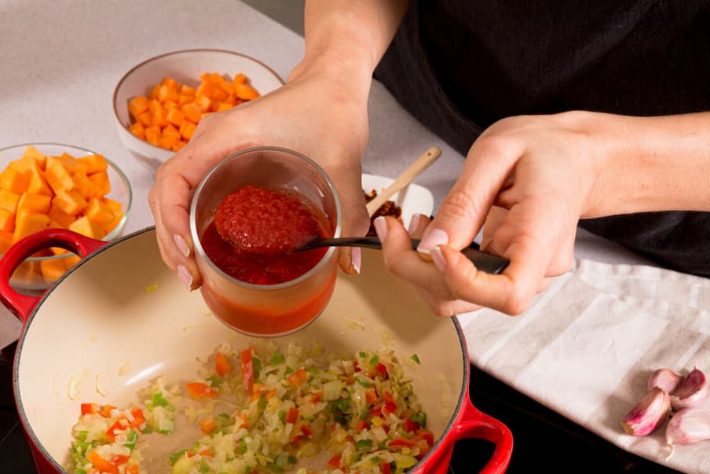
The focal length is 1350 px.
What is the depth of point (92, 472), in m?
0.77
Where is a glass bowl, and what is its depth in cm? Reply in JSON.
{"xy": [42, 263], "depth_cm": 82.7}
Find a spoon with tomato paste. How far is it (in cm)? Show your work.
Location: (299, 229)
Opposite edges: (217, 214), (508, 262)
Apparent size = sqrt((508 - 217)^2 + (262 - 214)^2) = 295 px
True size ≈ 15.0 cm
Distance from the camera = focal length * true size / apparent size = 1350 * 15.0 / 295 = 68.6 cm
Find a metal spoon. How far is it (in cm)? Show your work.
Location: (375, 244)
Opposite edges: (301, 245), (508, 262)
Apparent size = sqrt((508 - 301)^2 + (262 - 245)^2) = 208 px
True size ≈ 9.9 cm
Distance from the camera = focal length * true size / apparent size = 1350 * 9.9 / 208 = 64.3 cm
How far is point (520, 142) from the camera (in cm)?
67.4
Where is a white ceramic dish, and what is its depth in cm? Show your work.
Location: (184, 75)
Opposite edges: (115, 117), (250, 56)
Apparent size = sqrt((250 - 115)^2 + (117 - 56)^2) = 148 px
True size ≈ 10.6 cm
Distance from the camera = focal length * true size / apparent size = 1350 * 10.6 / 148 = 96.7 cm
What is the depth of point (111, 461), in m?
0.78
